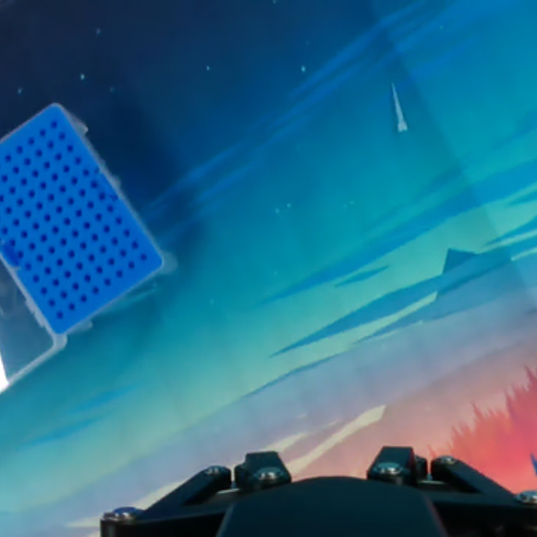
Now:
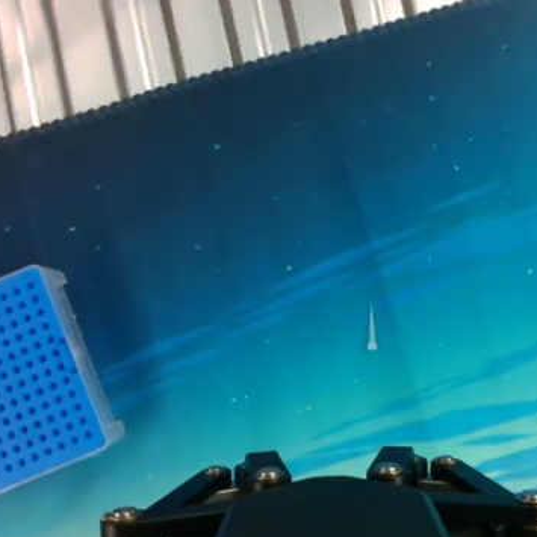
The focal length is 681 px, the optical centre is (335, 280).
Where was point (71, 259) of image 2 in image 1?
[88, 104]
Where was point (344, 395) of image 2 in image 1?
[384, 182]
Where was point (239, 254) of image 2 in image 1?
[252, 66]
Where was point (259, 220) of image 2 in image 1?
[264, 27]
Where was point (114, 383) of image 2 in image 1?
[155, 219]
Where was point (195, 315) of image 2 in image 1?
[221, 135]
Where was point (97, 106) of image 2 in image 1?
out of view
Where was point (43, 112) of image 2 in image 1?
out of view
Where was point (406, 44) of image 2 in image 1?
out of view
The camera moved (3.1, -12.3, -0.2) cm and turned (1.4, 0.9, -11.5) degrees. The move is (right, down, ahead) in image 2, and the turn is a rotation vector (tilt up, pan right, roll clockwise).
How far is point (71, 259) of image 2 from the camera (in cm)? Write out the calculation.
Match in image 1: (88, 104)
Lens distortion: small
Corrected for the turn = (88, 104) rotated by (-1.4, -0.9, 11.5) degrees = (116, 74)
Parallax in y = 74 - 259 = -185 px
Pixels from centre = 74 - 280 = -206 px
Depth = (focal length * move down - pixels from centre * move ahead) / parallax = (681 * (-12.3) - (-206) * (-0.2)) / (-185) = (-8376.3 - 41.2) / (-185) = -8417.5 / (-185) = 45.5 cm
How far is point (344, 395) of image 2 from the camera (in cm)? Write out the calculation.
Match in image 1: (384, 182)
Lens distortion: small
Corrected for the turn = (384, 182) rotated by (-1.4, -0.9, 11.5) degrees = (390, 210)
Parallax in y = 210 - 395 = -185 px
Pixels from centre = 210 - 280 = -70 px
Depth = (focal length * move down - pixels from centre * move ahead) / parallax = (681 * (-12.3) - (-70) * (-0.2)) / (-185) = (-8376.3 - 14) / (-185) = -8390.3 / (-185) = 45.4 cm
